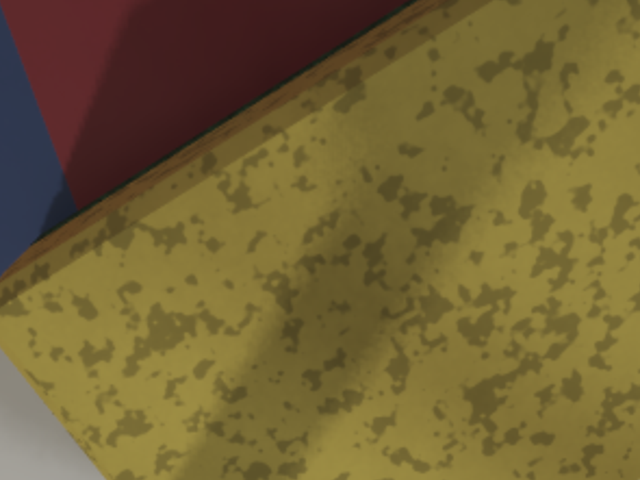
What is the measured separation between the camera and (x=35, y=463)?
11.6 centimetres

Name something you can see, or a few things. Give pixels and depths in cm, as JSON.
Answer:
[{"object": "sponge", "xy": [489, 261], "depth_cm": 8.4}]

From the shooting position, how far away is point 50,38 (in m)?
0.099

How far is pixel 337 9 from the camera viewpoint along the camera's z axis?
0.101 meters

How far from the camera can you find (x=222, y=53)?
4.00 inches

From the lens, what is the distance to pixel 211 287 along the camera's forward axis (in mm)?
82
